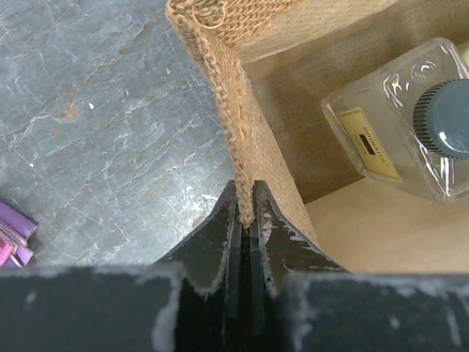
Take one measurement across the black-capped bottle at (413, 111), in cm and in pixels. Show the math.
Physical size ≈ 7.3 cm
Opposite edges: (387, 64), (461, 197)
Size in the image = √((461 - 387)² + (197 - 64)²) = 152 px
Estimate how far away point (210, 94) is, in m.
0.357
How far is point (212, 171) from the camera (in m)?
0.357
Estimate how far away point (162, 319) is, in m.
0.032
